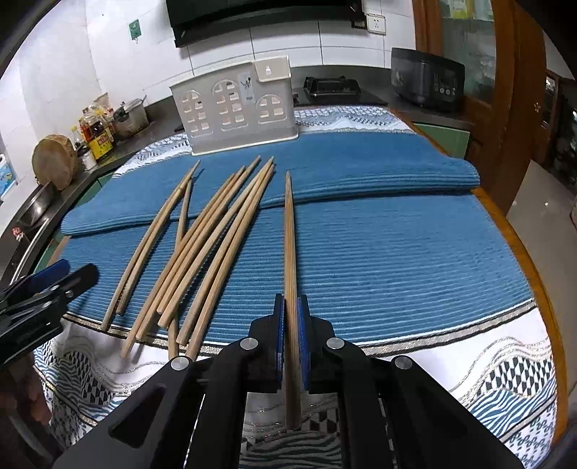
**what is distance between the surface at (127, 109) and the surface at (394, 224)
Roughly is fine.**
In the real scene, the surface at (127, 109) and the surface at (394, 224) are separated by 1.24 metres, point to point.

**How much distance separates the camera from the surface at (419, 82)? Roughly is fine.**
From the lens, the surface at (419, 82) is about 0.52 metres away.

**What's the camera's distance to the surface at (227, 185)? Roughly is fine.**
The camera is separated from the surface at (227, 185) by 0.25 metres.

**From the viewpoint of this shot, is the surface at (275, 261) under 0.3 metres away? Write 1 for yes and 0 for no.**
1

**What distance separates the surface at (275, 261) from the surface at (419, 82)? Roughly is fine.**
In the real scene, the surface at (275, 261) and the surface at (419, 82) are separated by 0.83 metres, point to point.

